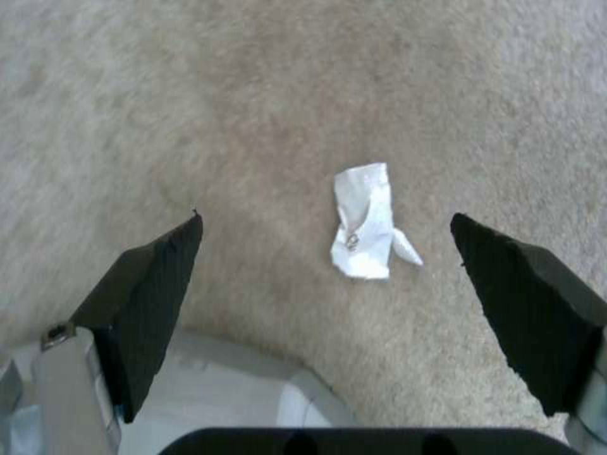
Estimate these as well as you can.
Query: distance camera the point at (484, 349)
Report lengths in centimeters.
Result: 29.1 cm
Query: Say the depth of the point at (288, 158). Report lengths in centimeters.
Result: 27.2 cm
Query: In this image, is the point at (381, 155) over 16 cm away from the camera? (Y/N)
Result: Y
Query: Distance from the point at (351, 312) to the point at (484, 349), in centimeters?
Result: 12.8 cm
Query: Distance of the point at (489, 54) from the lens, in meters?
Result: 0.253 m
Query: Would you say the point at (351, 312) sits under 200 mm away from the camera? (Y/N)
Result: N
